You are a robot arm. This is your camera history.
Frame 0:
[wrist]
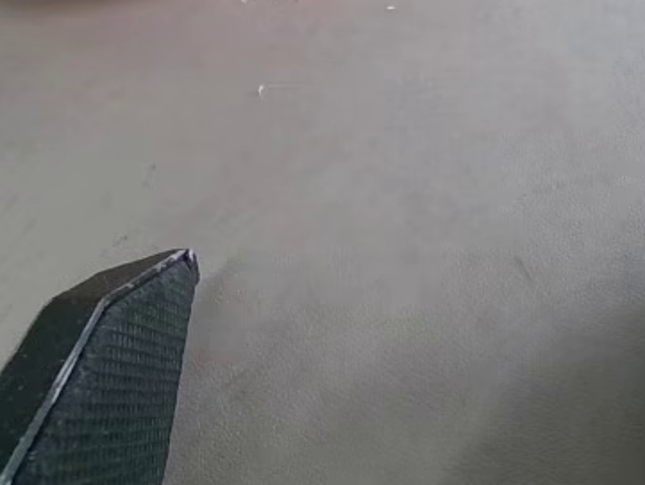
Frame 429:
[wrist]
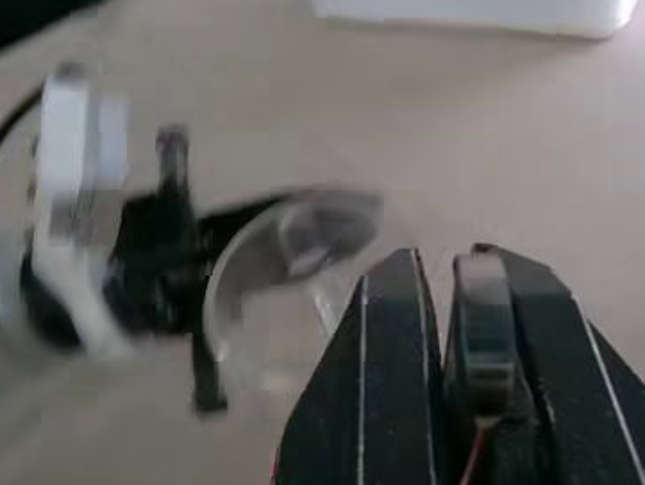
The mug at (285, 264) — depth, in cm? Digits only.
25.0
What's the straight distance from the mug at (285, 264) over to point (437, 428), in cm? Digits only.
18.9
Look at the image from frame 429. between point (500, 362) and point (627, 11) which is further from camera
point (627, 11)
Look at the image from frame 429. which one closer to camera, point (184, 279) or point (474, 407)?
point (474, 407)
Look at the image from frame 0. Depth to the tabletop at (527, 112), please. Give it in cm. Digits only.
12.7
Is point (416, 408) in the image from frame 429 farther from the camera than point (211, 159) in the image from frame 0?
No
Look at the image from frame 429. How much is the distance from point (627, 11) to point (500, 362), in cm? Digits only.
45.8
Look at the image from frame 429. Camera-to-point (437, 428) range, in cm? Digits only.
6.2
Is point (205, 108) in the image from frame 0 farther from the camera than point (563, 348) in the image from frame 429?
Yes
